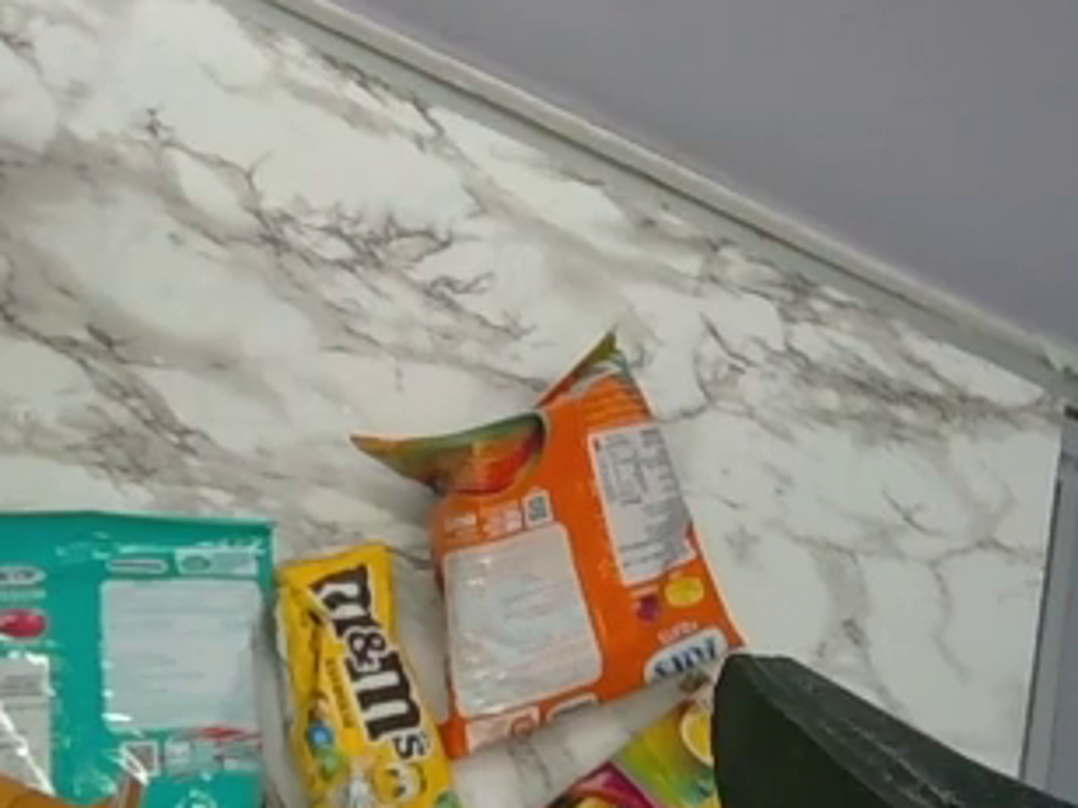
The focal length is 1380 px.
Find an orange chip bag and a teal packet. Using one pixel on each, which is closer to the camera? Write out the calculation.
Orange chip bag: pixel (568, 564), depth ≈ 52.2 cm
Teal packet: pixel (78, 645), depth ≈ 47.1 cm
Comparison: 47.1 < 52.2
Closer to the camera: teal packet
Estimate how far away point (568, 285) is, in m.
0.637
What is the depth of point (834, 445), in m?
0.633
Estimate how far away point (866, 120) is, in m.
0.640
